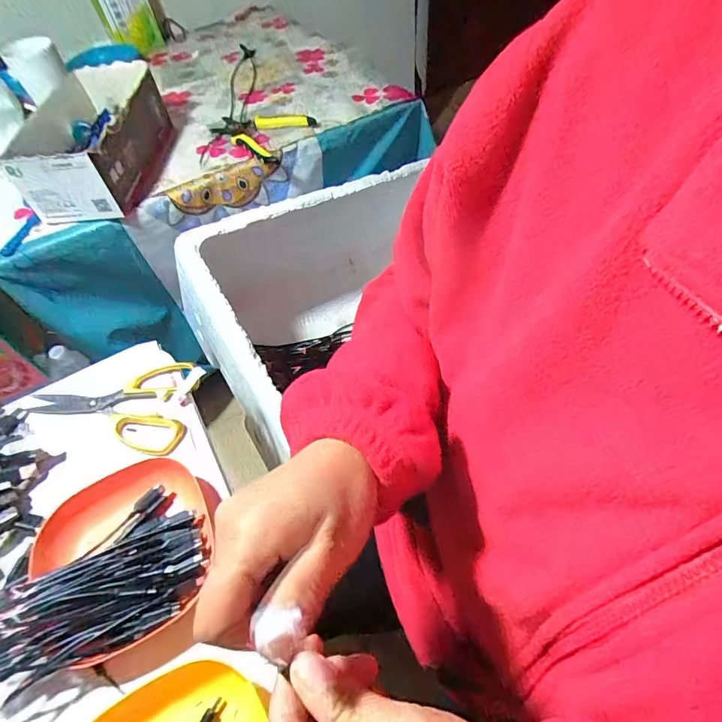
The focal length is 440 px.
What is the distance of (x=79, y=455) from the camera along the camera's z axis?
43.2 cm

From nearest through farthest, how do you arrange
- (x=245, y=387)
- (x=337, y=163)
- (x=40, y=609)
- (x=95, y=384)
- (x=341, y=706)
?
(x=341, y=706) < (x=40, y=609) < (x=95, y=384) < (x=245, y=387) < (x=337, y=163)

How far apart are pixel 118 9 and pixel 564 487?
3.463ft

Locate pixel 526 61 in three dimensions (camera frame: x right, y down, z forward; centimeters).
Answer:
(8.1, -14.6, 21.5)

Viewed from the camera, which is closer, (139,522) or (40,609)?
(40,609)

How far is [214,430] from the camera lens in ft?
3.277

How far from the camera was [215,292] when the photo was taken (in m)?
0.550

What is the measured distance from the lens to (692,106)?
16.6 cm

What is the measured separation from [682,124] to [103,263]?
2.291 ft

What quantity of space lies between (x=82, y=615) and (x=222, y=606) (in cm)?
20.9

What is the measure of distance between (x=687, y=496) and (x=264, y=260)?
0.645m

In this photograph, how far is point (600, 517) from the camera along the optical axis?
0.670 ft

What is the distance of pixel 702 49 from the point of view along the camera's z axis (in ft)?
0.550

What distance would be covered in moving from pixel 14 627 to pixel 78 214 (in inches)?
19.71

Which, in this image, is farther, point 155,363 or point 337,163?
point 337,163

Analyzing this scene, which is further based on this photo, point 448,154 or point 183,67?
point 183,67

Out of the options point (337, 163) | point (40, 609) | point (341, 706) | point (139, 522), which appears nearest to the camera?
point (341, 706)

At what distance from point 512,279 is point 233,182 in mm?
548

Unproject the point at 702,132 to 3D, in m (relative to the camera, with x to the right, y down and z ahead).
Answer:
(0.125, -0.083, 0.161)

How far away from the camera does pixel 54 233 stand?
590 mm

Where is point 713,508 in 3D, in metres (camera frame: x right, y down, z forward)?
(0.136, 0.057, 0.170)

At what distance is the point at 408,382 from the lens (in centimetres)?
30.7

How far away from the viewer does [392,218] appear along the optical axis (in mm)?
779
